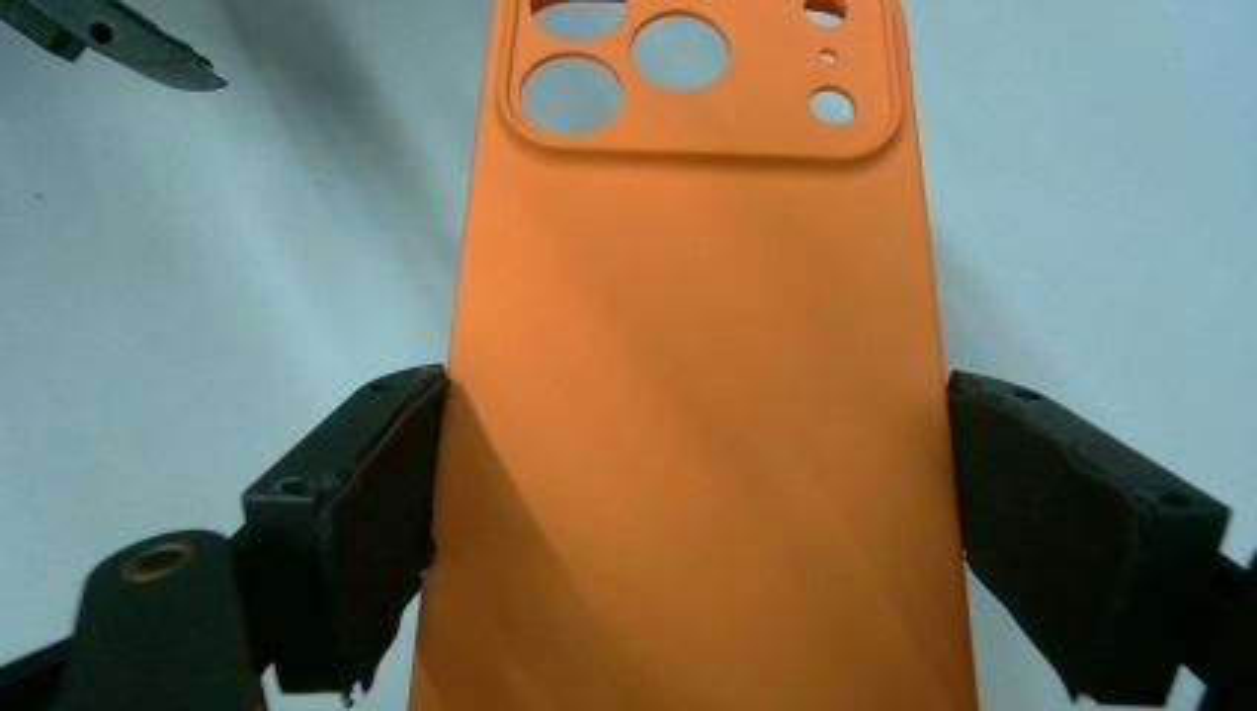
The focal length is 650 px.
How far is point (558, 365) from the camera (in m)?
0.09
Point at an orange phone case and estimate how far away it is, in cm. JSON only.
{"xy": [701, 531], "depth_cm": 7.9}
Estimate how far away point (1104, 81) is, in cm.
19.8
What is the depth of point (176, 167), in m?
0.20
